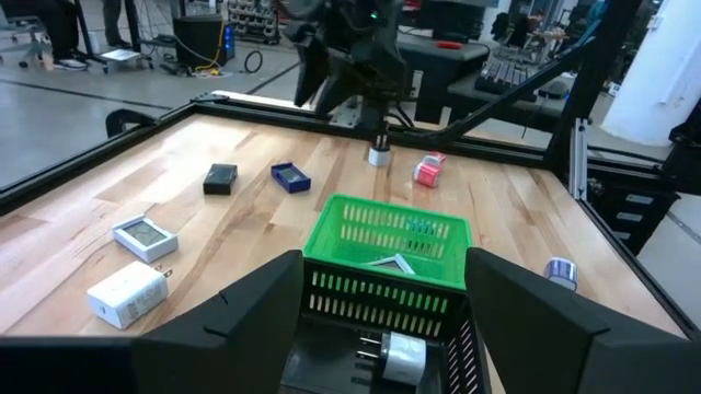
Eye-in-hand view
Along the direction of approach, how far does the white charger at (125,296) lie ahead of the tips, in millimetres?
around 136 millimetres
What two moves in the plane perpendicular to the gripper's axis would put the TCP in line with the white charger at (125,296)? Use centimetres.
18.9 centimetres left / 10.9 centimetres down
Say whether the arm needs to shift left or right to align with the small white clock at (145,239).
left
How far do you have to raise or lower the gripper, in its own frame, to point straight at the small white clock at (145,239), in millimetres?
104 millimetres down
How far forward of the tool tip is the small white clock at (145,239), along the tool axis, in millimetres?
around 225 millimetres
